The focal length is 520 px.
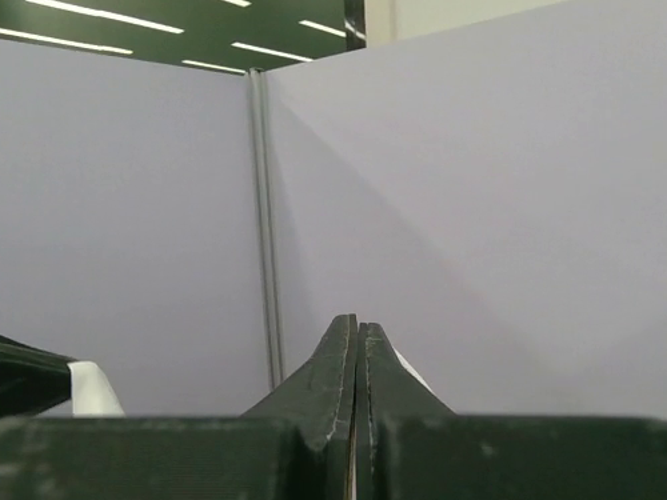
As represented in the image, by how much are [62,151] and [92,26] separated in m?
2.417

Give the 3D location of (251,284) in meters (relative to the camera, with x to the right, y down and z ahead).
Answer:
(-0.174, 0.075, 1.129)

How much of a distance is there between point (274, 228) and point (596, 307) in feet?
2.202

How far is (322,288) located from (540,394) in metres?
0.471

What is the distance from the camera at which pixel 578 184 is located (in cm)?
70.4

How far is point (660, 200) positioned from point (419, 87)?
15.88 inches

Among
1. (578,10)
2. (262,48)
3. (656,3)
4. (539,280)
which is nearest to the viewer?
(656,3)

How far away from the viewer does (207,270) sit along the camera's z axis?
3.445ft

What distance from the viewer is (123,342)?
3.061 feet

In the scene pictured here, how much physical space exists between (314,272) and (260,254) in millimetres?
139

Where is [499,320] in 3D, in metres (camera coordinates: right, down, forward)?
(0.264, 0.112, 0.810)

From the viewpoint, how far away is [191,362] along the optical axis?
1.034 meters

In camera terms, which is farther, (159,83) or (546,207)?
(159,83)

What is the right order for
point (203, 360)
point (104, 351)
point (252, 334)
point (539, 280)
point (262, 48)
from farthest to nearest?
point (262, 48)
point (252, 334)
point (203, 360)
point (104, 351)
point (539, 280)

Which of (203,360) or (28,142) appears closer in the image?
(28,142)

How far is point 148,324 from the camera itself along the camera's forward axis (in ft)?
3.166

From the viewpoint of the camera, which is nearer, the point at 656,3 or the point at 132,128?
the point at 656,3

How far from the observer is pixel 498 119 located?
2.527ft

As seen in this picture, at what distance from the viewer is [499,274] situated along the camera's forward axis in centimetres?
80.0

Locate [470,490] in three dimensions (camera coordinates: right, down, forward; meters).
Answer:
(0.008, 0.015, 0.031)

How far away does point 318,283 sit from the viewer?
1076 mm

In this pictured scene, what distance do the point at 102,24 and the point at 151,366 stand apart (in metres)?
2.529

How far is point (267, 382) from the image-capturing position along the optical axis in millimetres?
1181
